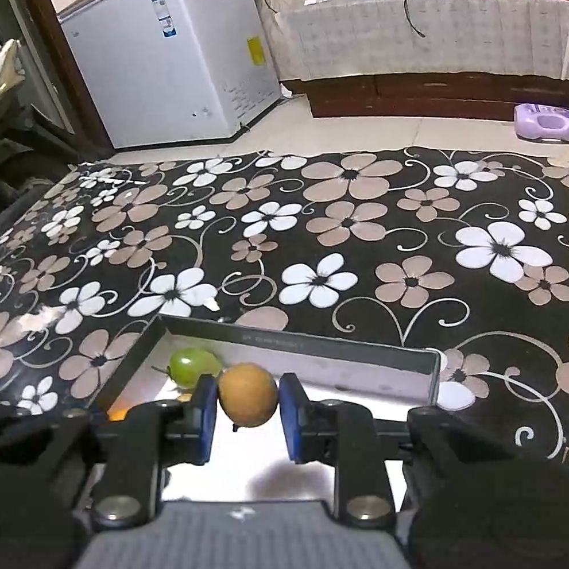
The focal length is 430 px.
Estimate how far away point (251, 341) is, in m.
0.238
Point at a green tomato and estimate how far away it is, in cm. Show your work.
Pixel: (188, 364)
Endpoints: (170, 377), (212, 354)
Span in the image = √((212 - 170)² + (377 - 354)²) = 48 px
Real span ≈ 2.9 cm
Depth = focal length × real span / span in the image = 430 × 2.9 / 48 = 26.0 cm
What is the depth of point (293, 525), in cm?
5.2
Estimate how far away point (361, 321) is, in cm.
27.0
